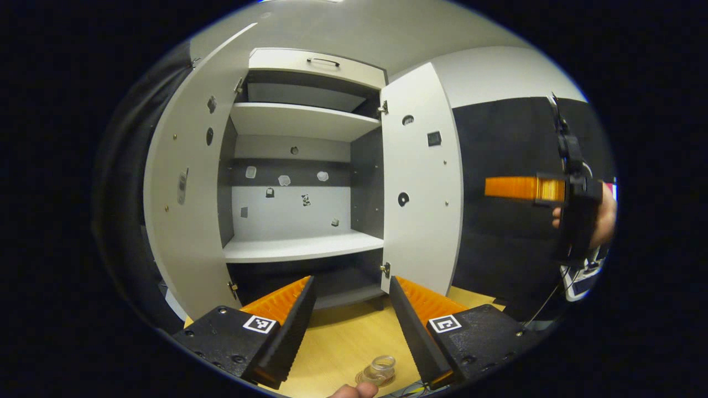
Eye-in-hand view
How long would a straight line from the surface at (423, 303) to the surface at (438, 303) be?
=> From the surface at (423, 303) to the surface at (438, 303) it is 11mm.
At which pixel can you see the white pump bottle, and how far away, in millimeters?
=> I'd need a view that shows the white pump bottle, and this one doesn't.
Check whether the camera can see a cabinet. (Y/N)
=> Y.
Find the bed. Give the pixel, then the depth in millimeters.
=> There isn't a bed in this view.
